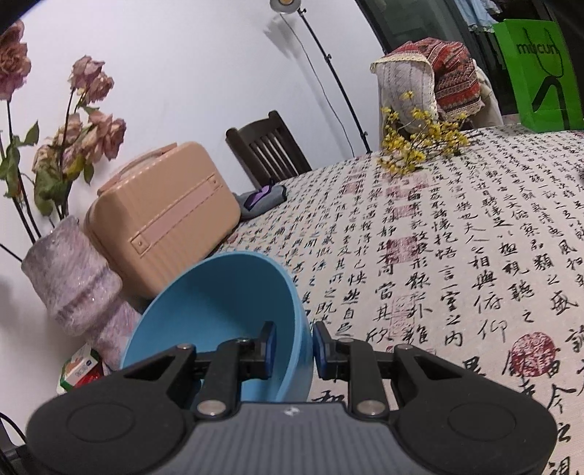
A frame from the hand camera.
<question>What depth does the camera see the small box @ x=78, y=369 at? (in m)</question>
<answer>approx. 0.333 m</answer>
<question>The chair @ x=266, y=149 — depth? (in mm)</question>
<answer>approx. 1063 mm</answer>
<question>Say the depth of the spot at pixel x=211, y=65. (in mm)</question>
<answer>approx. 868 mm</answer>
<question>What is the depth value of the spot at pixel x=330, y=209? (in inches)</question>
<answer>approx. 19.5 in</answer>
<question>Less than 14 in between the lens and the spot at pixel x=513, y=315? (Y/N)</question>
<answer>Y</answer>
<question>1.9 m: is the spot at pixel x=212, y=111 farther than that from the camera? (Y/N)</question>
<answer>N</answer>
